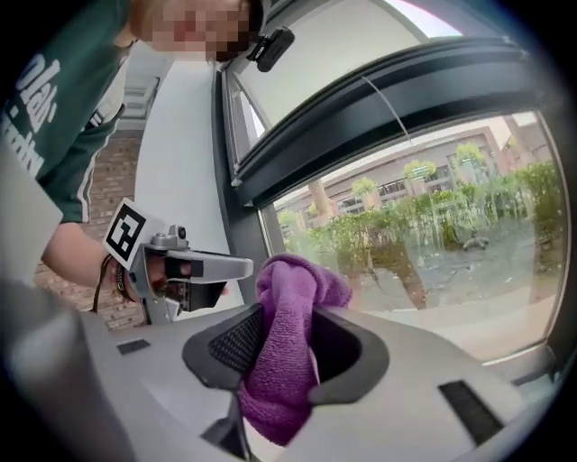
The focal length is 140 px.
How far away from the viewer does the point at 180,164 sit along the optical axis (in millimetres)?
328

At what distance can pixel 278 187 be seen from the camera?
14.54 inches

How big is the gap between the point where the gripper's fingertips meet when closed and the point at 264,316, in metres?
0.019

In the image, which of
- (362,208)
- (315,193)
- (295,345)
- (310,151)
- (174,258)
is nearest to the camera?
(295,345)

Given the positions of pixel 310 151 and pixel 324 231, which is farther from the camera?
pixel 324 231

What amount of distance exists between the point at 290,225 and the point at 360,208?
0.208 meters

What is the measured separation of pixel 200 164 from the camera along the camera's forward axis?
37.4cm

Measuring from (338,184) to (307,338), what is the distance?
327 millimetres

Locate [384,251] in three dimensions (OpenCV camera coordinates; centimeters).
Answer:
(22.3, 4.0, 27.6)

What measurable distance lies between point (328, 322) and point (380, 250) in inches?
11.30

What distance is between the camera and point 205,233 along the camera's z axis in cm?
35.5

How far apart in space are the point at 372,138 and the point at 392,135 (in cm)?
4.4

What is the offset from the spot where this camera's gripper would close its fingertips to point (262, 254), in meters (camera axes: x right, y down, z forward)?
(-0.077, 0.013, 0.342)

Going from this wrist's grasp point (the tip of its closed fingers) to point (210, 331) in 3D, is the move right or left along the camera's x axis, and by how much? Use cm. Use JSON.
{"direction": "left", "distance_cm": 3.0}

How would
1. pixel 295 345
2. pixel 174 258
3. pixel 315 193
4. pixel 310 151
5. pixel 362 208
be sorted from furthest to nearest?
pixel 315 193 > pixel 362 208 > pixel 310 151 > pixel 174 258 > pixel 295 345

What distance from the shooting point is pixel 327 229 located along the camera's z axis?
0.356 meters

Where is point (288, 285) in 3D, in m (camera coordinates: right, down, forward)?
(0.001, 0.037, 0.094)

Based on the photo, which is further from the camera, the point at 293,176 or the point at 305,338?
the point at 293,176

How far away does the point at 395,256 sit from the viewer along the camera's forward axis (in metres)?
0.261

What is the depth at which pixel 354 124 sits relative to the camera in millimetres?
177

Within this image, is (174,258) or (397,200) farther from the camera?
(397,200)

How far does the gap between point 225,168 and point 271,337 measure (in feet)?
1.560

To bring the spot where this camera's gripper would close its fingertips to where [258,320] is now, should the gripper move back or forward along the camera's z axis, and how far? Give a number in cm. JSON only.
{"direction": "back", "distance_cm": 2.2}

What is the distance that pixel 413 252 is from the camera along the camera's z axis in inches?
9.17

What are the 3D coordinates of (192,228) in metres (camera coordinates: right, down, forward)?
(-0.264, -0.015, 0.333)

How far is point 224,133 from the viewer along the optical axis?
0.410 m

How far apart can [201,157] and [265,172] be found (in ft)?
0.873
